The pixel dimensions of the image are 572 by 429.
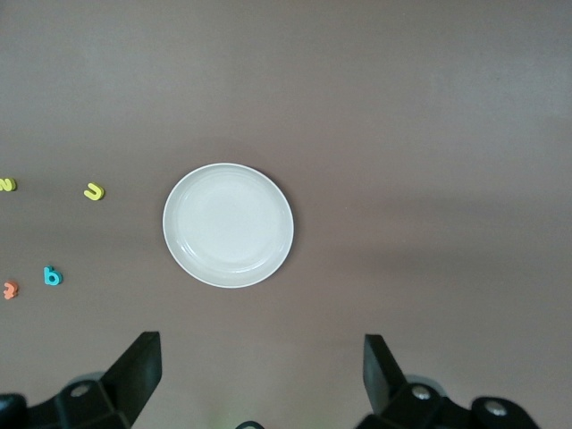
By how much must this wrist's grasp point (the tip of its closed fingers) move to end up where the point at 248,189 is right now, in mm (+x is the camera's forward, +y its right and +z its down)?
(364, -49, -99)

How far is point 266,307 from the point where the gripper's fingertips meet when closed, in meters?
0.435

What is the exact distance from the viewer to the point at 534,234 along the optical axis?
1.765 feet

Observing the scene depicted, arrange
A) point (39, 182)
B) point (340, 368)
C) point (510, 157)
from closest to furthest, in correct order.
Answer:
point (510, 157), point (39, 182), point (340, 368)

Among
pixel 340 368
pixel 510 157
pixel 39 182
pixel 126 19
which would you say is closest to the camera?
pixel 126 19

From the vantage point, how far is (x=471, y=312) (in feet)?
1.889

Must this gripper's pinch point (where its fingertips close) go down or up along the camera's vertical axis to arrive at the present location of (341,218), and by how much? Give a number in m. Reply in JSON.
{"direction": "up", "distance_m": 0.056}

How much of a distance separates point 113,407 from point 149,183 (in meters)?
0.471

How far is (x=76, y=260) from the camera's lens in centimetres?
57.6

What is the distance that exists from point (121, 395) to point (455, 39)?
1.791 ft

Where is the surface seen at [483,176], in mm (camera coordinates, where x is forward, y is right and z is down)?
(517, 295, -59)

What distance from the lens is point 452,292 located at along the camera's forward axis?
56.8 cm

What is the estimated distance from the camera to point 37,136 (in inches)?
20.56

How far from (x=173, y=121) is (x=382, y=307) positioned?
1.455 ft

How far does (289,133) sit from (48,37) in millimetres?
366

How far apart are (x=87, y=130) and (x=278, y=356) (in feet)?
1.587

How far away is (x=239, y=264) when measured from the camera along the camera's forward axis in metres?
0.563

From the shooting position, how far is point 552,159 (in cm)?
50.7

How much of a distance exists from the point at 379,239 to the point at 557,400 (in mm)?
449

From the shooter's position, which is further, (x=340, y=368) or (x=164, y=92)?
(x=340, y=368)

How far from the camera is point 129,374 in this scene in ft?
0.390

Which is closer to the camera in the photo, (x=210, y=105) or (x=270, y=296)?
(x=210, y=105)

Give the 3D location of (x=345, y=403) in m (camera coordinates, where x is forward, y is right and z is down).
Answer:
(0.634, 0.105, 0.346)

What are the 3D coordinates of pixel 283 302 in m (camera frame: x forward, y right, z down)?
(0.584, -0.008, 0.146)

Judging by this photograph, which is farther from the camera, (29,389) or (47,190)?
(29,389)

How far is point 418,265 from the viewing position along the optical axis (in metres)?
0.558

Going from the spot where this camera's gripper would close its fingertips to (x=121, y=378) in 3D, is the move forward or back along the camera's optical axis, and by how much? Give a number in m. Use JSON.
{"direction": "back", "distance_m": 0.050}
